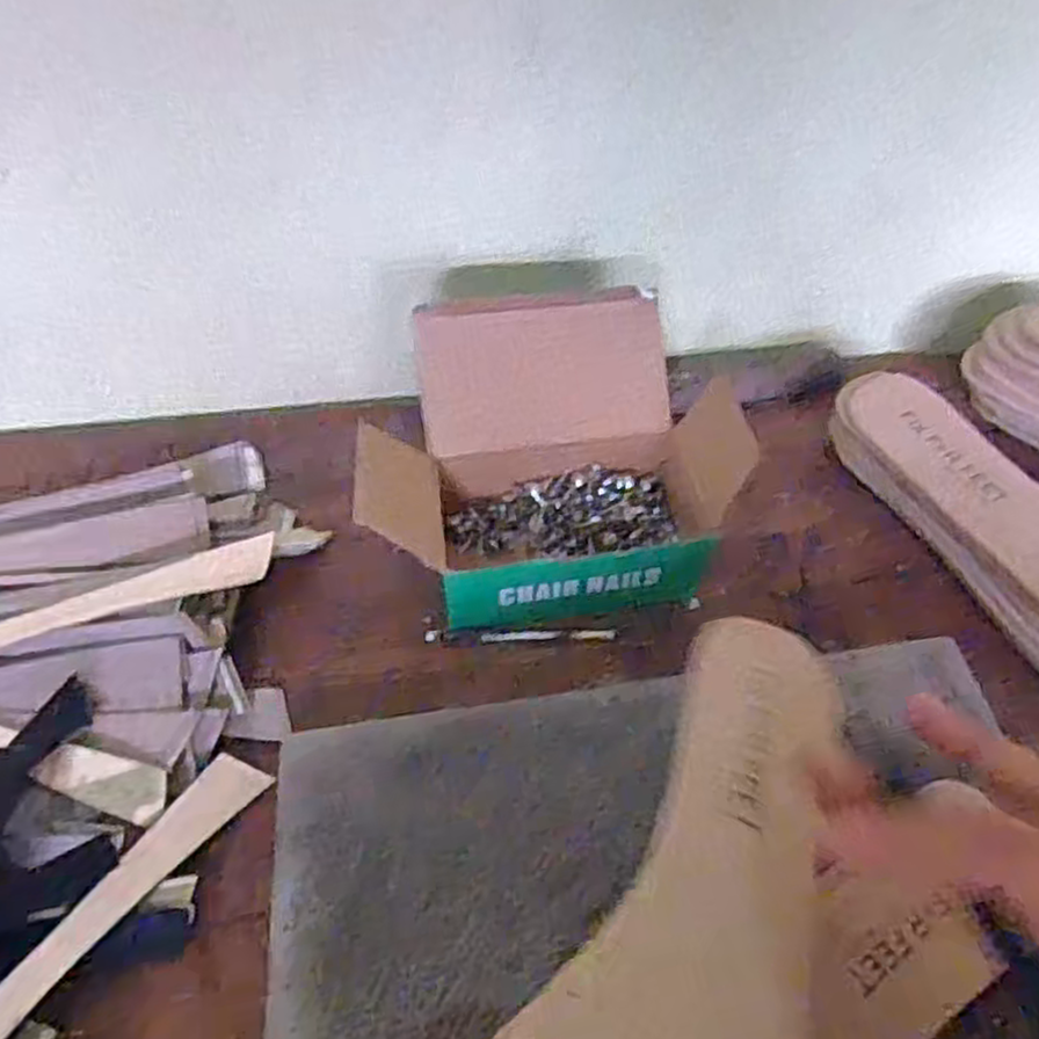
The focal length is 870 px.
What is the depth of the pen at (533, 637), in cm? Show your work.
Edges: (424, 637), (618, 634)
Physical span across the view ≈ 8.8 cm
Apparent span = √((618 − 424)² + (637 − 634)²) = 194 px
Depth = focal length × physical span ÷ apparent span = 870 × 8.8 ÷ 194 = 39.5 cm
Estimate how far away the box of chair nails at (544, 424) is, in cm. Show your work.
Edges: (354, 459), (759, 459)
Physical span across the view ≈ 18.9 cm
Apparent span = 759 − 354 = 405 px
Depth = focal length × physical span ÷ apparent span = 870 × 18.9 ÷ 405 = 40.6 cm
